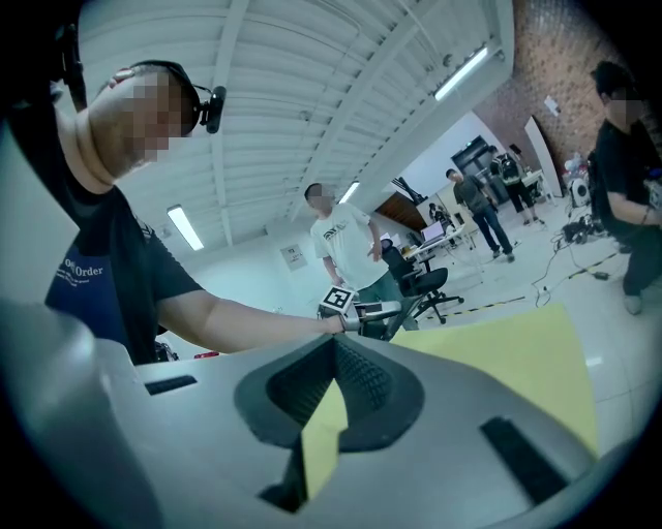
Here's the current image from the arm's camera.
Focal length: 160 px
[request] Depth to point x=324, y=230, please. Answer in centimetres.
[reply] 129.3 centimetres
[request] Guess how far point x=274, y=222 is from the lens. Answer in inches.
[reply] 146.7 inches
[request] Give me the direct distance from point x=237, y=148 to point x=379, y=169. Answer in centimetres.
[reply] 319.1 centimetres
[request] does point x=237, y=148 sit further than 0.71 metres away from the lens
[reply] yes
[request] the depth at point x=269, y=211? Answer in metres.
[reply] 3.217 metres
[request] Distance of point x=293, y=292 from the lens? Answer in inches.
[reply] 135.0 inches
